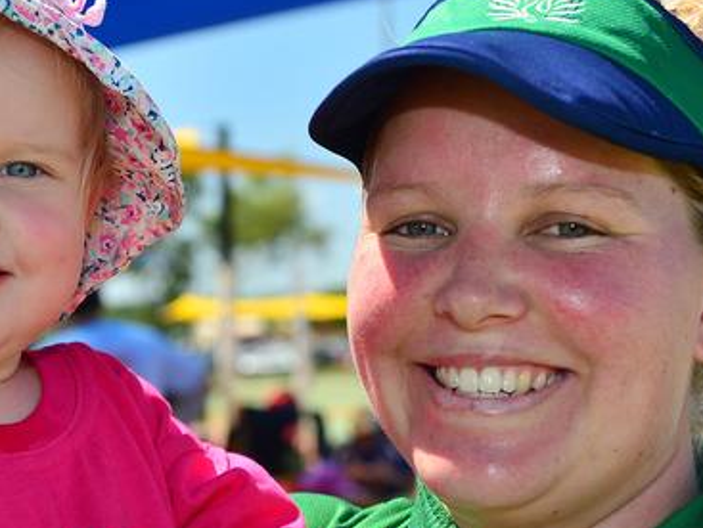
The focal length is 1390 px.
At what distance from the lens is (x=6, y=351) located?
5.41 feet

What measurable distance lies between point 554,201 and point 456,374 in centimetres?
25

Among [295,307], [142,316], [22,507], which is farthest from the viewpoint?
[142,316]

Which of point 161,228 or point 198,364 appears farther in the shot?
point 198,364

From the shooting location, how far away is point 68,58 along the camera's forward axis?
1710 millimetres

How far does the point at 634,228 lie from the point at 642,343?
14cm

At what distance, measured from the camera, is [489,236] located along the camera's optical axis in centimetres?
173

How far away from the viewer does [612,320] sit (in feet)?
5.48

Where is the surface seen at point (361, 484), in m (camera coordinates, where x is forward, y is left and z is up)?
(7.16, -0.05, -1.14)

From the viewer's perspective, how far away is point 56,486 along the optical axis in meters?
1.60

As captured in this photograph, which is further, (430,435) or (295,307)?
(295,307)

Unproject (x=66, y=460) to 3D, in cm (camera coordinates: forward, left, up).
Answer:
(163, 34, -23)

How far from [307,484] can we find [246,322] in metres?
53.6

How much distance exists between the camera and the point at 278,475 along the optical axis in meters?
7.76

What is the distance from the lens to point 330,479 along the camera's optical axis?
22.2 ft

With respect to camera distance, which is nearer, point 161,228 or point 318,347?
point 161,228

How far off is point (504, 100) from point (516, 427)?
40 centimetres

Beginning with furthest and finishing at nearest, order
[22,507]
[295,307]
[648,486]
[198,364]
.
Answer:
[295,307], [198,364], [648,486], [22,507]

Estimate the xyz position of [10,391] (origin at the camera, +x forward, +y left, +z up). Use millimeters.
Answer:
(1690, 422, -157)

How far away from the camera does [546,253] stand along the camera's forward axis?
170cm

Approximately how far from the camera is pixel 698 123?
1.68 m

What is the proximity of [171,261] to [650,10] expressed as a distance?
54504 millimetres

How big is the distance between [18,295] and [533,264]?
0.62 metres
